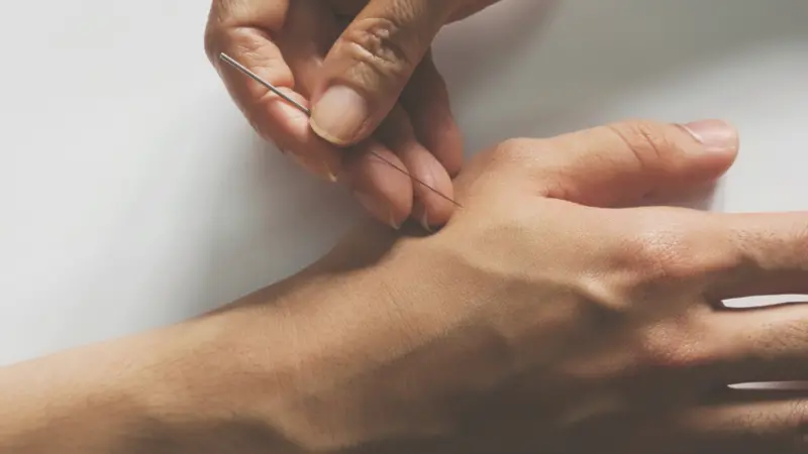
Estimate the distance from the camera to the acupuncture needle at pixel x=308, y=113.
I'd estimate 38.8 centimeters.
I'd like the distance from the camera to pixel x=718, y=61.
About 42.0 centimeters from the camera.
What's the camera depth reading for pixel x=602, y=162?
40.3 centimeters or so.
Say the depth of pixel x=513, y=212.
The camera is 39.8 centimeters from pixel x=513, y=212.
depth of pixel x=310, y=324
The depth is 40.6 centimeters.
